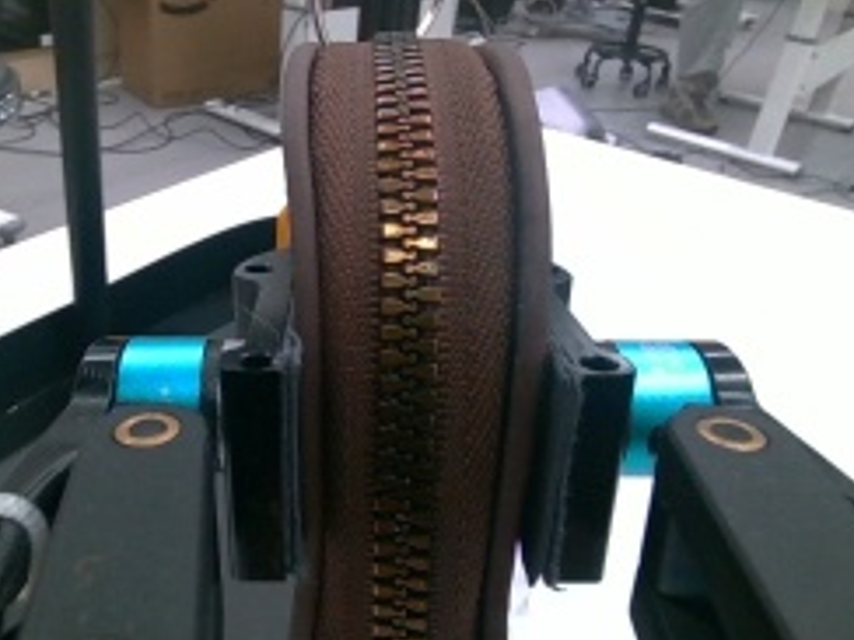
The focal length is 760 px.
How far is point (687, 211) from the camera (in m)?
0.462
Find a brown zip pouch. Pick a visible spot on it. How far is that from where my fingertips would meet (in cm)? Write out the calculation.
Where the fingertips would meet: at (394, 357), depth ≈ 11.4 cm
Brown zip pouch: at (418, 208), depth ≈ 8.3 cm
Forward = object depth - fingertip depth = 8.3 - 11.4 = -3.1 cm
Right of the fingertips ≈ 0.0 cm
Down from the fingertips ≈ -1.8 cm
Distance = √(forward² + right² + down²) = √((-3.1)² + 0.0² + (-1.8)²) = 3.6 cm
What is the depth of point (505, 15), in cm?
382.7
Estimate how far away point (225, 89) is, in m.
2.558
